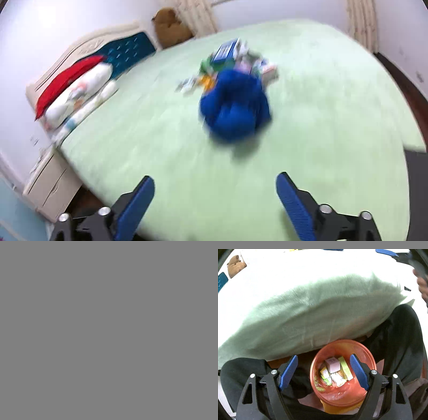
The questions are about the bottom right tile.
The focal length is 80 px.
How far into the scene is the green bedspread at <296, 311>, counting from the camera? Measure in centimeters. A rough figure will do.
10
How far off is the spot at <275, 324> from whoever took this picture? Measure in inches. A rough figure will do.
4
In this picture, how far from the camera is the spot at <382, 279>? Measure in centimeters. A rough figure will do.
9
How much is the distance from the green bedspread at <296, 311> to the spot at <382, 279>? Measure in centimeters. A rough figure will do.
15
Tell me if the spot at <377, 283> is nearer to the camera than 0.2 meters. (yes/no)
yes
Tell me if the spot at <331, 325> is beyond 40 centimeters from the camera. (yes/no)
no
